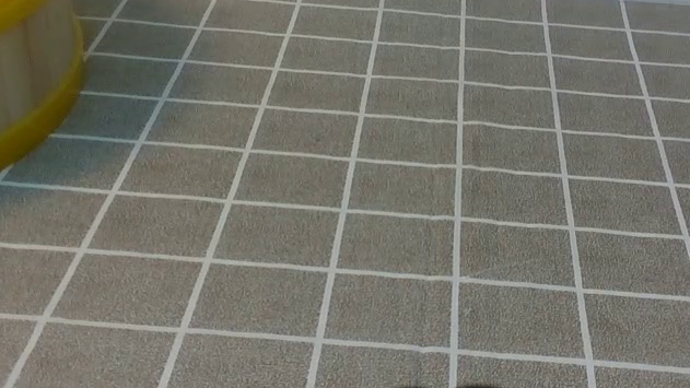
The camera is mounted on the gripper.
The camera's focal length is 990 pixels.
Q: Is the surface at x=200, y=44 more than 1m from where the picture was taken?
1) Yes
2) No
A: 2)
Q: Is the surface at x=63, y=124 more than 0.19m from where the picture was taken?
1) Yes
2) No
A: 1)
Q: Is the surface at x=442, y=167 more than 0.2m from where the picture was taken?
1) No
2) Yes
A: 2)
Q: Is the surface at x=252, y=286 more than 0.2m from where the picture was taken?
1) Yes
2) No
A: 1)
Q: Is the surface at x=140, y=383 more than 0.2m from where the picture was taken?
1) No
2) Yes
A: 2)
Q: Is the surface at x=86, y=210 more than 0.61m from where the picture was taken?
1) No
2) Yes
A: 1)
Q: How far is the surface at x=584, y=89 from me, looking through this camera?
1) 0.495m
2) 1.057m
A: 1)
